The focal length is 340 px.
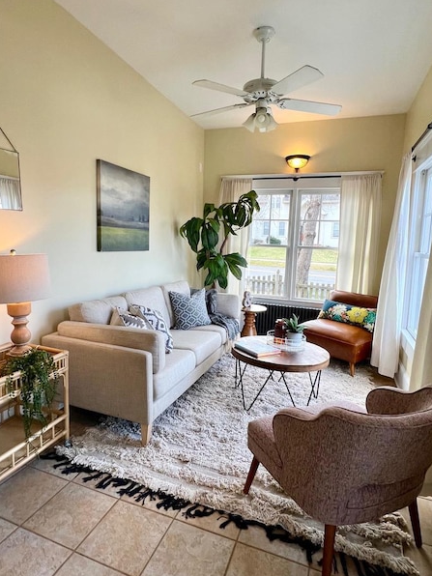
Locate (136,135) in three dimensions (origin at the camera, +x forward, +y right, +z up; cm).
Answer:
(342, -81, 155)

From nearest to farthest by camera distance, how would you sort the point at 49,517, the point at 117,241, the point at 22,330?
the point at 49,517, the point at 22,330, the point at 117,241

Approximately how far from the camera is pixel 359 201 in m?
4.26

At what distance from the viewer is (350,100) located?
377 cm

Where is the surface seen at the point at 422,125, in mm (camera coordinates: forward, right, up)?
(3191, 1933, 1528)

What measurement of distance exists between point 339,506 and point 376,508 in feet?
0.55

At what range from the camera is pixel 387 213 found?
13.8 feet

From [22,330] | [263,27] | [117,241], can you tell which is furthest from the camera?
[117,241]

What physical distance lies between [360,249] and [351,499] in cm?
351

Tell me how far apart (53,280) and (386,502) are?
2.46 metres

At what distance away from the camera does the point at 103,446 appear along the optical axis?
220 cm

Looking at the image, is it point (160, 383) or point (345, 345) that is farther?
point (345, 345)

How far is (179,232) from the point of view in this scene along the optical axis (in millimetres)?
4391

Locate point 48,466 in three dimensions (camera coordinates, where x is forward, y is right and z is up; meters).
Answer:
(2.02, -1.01, -1.07)

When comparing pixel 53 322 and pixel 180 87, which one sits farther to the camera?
pixel 180 87

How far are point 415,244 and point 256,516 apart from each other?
3029 mm

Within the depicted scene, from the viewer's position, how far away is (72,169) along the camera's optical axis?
2676mm

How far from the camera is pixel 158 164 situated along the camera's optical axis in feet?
12.6

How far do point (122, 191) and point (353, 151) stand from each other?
2956mm

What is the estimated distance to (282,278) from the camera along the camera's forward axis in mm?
4895

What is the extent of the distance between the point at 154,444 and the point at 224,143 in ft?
13.4

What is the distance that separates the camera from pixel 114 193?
3.14 m

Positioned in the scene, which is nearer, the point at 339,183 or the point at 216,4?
the point at 216,4
